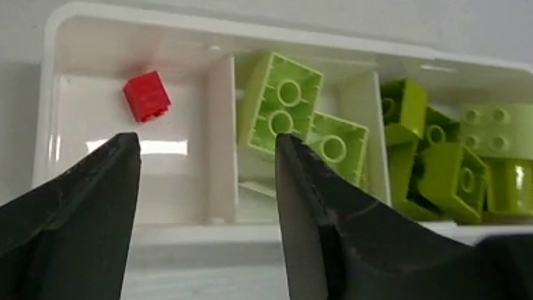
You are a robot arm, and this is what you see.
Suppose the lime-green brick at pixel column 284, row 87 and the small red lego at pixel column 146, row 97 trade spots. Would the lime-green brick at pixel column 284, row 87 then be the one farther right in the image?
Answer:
No
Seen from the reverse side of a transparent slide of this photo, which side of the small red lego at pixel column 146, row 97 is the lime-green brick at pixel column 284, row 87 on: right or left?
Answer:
Left
